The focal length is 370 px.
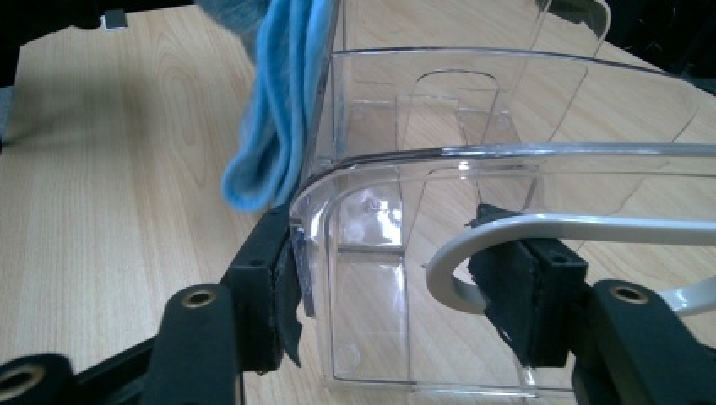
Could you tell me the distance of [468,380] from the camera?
178 millimetres

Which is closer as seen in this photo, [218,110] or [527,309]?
[527,309]

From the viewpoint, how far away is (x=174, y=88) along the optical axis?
33.0 centimetres

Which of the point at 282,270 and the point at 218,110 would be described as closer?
the point at 282,270

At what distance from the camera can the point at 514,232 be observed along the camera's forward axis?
3.12 inches

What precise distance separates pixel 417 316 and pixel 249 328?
0.144 m

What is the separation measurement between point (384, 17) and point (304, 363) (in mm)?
413

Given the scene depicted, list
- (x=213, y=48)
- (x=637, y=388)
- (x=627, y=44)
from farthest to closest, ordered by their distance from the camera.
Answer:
(x=627, y=44)
(x=213, y=48)
(x=637, y=388)

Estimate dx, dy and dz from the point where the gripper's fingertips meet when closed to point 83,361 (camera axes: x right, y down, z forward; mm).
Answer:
(-140, 70, 63)

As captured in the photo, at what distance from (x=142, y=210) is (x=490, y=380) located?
22.8 centimetres

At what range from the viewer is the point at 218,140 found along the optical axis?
285mm

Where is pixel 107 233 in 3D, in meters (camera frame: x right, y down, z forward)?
(-0.154, 0.019, 0.224)

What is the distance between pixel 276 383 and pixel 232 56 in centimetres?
31.9

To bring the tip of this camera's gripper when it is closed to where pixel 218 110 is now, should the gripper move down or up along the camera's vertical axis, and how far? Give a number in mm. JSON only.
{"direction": "up", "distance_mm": 84}

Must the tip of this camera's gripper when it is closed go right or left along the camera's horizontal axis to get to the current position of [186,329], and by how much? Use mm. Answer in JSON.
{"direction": "left", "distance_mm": 36}

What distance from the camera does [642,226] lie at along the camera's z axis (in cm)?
7.5

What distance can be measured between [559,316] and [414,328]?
0.131m

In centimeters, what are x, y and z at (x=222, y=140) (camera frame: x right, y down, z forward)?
(-10.5, -4.8, 28.5)

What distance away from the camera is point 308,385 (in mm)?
173

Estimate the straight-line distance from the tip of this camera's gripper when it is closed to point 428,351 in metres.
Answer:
0.105

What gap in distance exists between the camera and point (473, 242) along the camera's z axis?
0.082 meters

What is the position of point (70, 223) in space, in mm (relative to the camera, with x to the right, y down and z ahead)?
(-180, 13, 228)

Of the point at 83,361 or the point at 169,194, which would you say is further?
the point at 169,194

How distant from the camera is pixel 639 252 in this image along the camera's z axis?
0.232m

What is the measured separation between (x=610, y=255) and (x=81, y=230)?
1.084ft

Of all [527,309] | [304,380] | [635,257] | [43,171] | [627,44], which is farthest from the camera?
[627,44]

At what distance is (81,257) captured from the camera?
0.213 m
